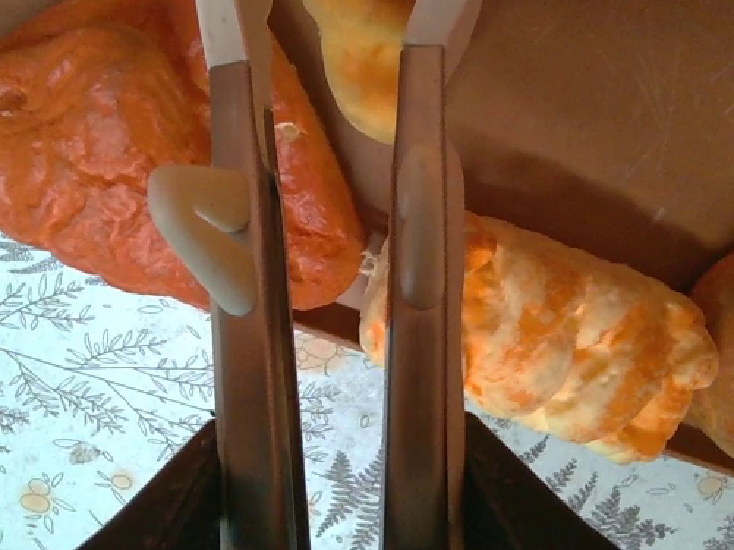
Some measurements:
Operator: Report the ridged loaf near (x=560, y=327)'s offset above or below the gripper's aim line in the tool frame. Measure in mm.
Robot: down: 20 mm
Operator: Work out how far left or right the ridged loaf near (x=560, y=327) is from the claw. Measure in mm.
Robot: right: 64 mm
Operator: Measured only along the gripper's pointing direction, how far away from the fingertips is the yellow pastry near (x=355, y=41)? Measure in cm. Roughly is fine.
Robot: 7 cm
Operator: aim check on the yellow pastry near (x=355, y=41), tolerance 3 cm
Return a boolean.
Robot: false
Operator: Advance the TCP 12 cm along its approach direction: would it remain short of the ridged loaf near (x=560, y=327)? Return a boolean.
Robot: false
